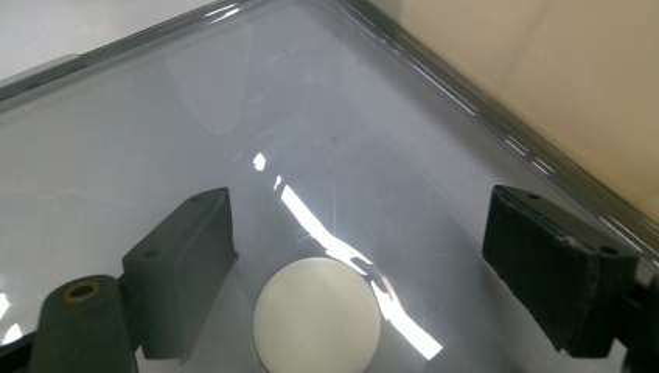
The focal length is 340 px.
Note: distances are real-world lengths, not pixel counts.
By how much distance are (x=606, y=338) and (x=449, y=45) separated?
117 millimetres

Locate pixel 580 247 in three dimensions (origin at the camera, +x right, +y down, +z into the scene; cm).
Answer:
(4.7, 1.1, 6.2)

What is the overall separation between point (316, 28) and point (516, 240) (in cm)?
13.1

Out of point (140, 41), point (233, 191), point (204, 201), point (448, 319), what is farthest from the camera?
point (140, 41)

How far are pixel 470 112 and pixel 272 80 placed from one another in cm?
8.3

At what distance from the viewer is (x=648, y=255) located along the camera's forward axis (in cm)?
10.6

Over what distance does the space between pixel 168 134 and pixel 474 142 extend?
119 millimetres

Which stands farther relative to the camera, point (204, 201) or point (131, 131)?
point (131, 131)

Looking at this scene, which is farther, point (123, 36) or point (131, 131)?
point (123, 36)

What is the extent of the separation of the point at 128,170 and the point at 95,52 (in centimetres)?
7.0

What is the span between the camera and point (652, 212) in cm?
10.9

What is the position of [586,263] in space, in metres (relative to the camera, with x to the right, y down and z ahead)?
(0.047, 0.014, 0.060)

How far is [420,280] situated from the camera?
10.3 cm

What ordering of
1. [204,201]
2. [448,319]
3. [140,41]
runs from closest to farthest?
[204,201]
[448,319]
[140,41]

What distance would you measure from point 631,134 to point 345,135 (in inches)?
3.56

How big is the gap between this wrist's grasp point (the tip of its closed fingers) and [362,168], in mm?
19

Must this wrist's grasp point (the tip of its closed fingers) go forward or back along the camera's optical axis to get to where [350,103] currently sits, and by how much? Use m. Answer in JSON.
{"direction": "forward", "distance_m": 0.026}

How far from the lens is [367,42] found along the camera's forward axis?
0.157m

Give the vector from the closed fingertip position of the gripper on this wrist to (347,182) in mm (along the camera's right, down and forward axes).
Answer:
(-2, -10, 8)

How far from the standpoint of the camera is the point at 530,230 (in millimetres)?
74

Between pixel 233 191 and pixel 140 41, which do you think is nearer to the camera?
pixel 233 191

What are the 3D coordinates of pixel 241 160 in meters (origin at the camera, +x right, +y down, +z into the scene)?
(-0.032, -0.010, 0.126)

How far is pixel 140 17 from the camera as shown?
6.63 inches

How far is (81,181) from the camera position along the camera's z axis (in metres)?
0.122

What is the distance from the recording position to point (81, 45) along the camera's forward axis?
159 mm

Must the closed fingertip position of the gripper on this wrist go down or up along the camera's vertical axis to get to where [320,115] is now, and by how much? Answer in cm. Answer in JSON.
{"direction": "up", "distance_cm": 3.7}

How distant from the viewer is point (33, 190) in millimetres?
120
